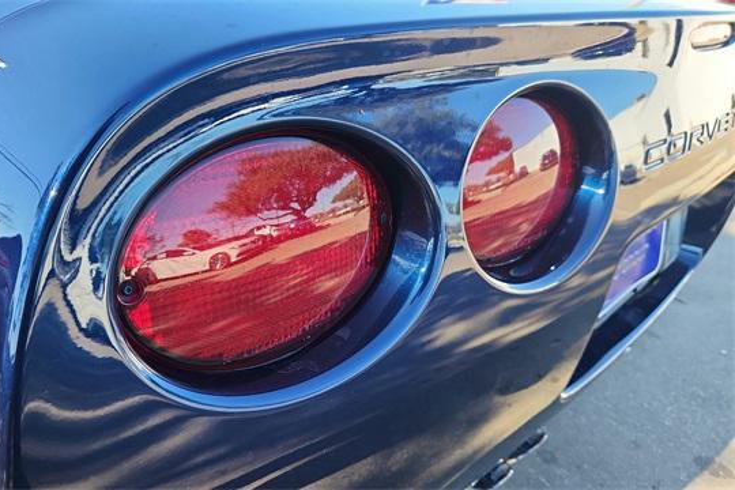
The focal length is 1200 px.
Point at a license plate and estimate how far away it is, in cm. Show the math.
Location: (636, 267)
Edge pixels: (603, 315), (664, 222)
Size in pixels = sqrt((664 - 603)^2 + (315 - 222)^2) = 111 px
Real size: about 18.0 cm
Depth = focal length * real size / size in pixels = 1200 * 18.0 / 111 = 194.6 cm
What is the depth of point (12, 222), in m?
1.072
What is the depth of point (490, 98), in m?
1.285
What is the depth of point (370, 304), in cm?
131.2
